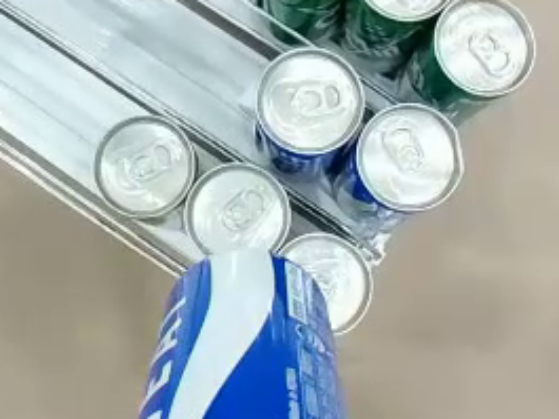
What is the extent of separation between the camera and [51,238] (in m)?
0.493

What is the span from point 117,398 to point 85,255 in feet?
0.323

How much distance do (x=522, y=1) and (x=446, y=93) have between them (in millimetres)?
181

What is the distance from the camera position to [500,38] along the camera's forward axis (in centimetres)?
35.9

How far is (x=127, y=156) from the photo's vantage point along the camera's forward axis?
371 millimetres

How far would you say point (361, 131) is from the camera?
0.358 meters

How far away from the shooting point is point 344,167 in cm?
39.2

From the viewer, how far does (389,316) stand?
493mm

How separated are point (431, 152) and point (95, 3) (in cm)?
26.7

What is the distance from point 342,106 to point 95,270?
0.223 m

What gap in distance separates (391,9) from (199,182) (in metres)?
0.126

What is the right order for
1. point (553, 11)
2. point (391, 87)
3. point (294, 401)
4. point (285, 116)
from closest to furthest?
point (294, 401), point (285, 116), point (391, 87), point (553, 11)

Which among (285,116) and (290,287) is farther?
(285,116)

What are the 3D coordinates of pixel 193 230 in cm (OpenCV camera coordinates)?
(-4.2, 1.0, 36.9)

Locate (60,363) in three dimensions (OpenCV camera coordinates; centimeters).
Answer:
(-14.7, 10.3, 48.8)

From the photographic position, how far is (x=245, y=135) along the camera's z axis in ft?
1.613

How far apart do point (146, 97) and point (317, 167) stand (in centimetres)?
15.0

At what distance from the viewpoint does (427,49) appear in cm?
36.8

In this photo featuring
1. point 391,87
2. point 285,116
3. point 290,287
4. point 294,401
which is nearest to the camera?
point 294,401

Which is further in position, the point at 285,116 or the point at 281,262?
the point at 285,116

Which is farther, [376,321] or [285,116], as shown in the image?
[376,321]

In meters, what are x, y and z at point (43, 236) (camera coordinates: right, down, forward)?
(-0.159, 0.018, 0.493)

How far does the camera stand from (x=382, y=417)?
489 mm
